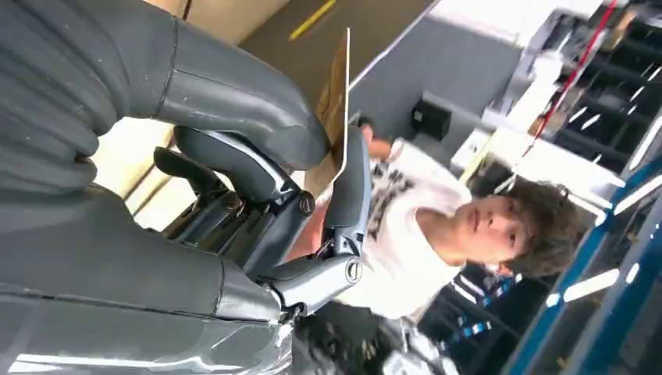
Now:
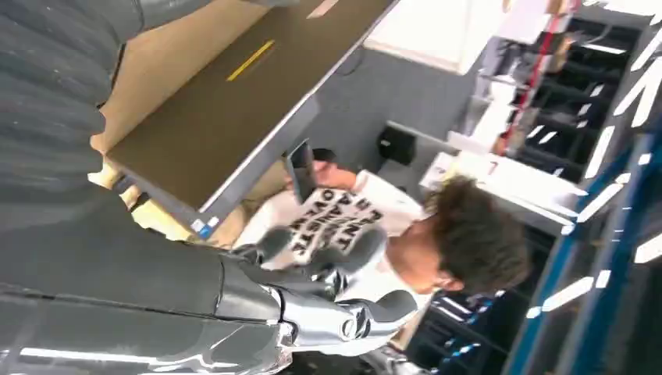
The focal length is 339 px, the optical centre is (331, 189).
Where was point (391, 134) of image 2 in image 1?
[425, 107]
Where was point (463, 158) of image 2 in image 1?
[498, 137]
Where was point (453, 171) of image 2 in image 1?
[486, 150]
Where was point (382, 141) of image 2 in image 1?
[415, 113]
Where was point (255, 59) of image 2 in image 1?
[320, 16]
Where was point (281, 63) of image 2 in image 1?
[350, 21]
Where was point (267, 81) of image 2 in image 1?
[336, 39]
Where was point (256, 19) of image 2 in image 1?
out of view
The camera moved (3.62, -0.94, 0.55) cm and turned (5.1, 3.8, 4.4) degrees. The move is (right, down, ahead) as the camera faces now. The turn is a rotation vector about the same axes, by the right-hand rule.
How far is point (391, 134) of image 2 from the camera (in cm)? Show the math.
Match in image 1: (425, 107)
Lens distortion: small
With the camera's turn undone = (425, 107) rotated by (-5.1, -3.8, -4.4) degrees = (395, 133)
Shift in x = 395 - 391 = 4 px, too small to triangulate
Depth ≈ 292.8 cm
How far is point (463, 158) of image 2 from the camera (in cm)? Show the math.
Match in image 1: (498, 137)
Lens distortion: small
With the camera's turn undone = (498, 137) rotated by (-5.1, -3.8, -4.4) degrees = (466, 157)
Shift in x = 466 - 463 = 3 px, too small to triangulate
Depth ≈ 266.0 cm
